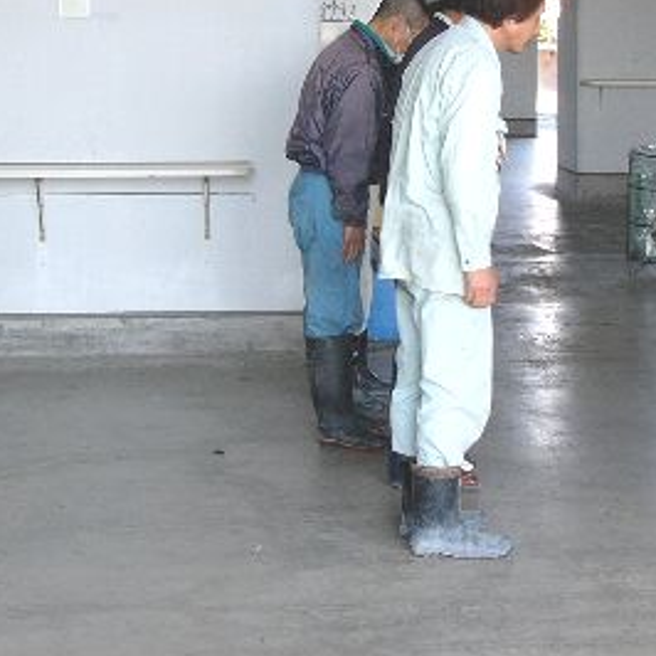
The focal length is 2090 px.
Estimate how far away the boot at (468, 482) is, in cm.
598.2
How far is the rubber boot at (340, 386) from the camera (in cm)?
712.8
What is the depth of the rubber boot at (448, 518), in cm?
577.6
